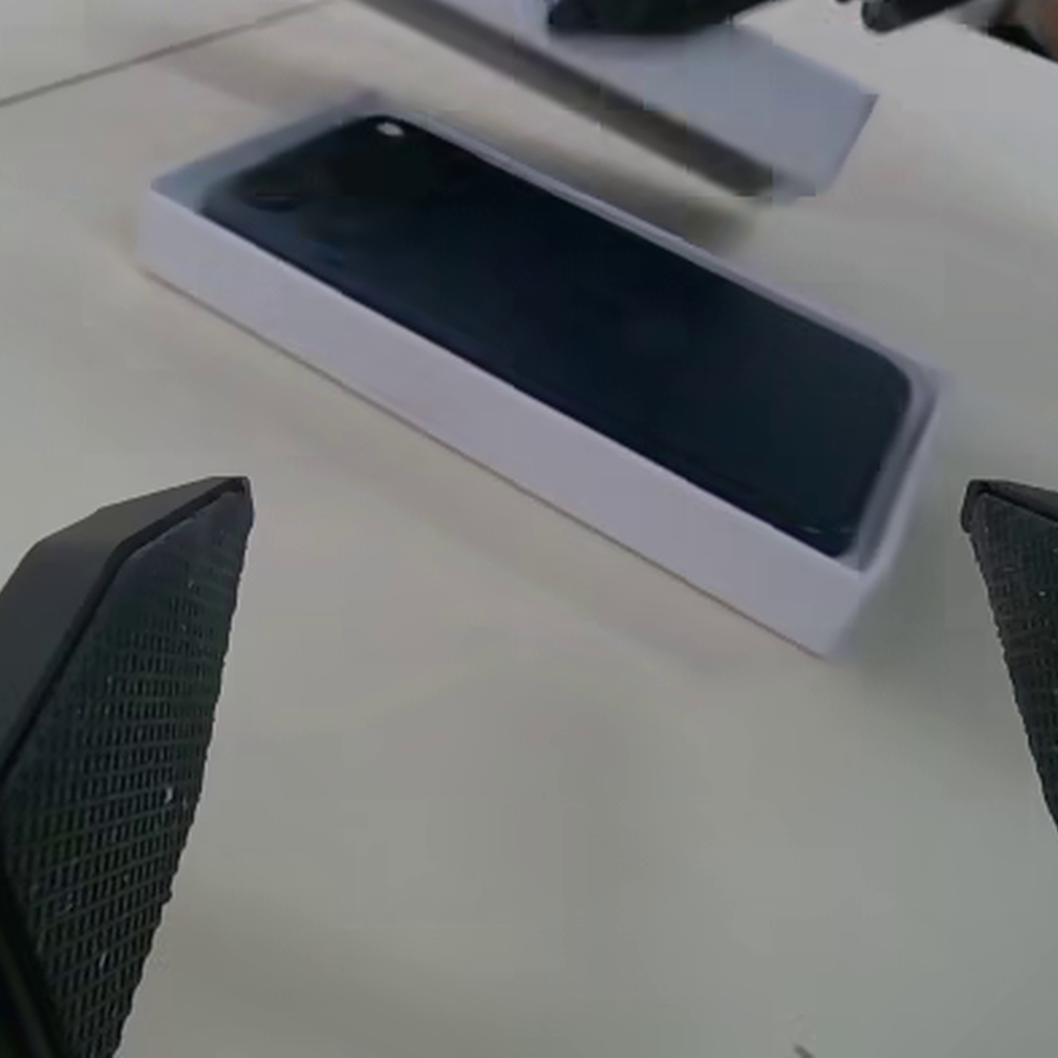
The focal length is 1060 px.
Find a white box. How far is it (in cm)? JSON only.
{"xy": [787, 585], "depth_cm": 19.8}
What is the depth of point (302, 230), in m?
0.229
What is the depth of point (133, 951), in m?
0.073
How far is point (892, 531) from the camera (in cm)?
20.3
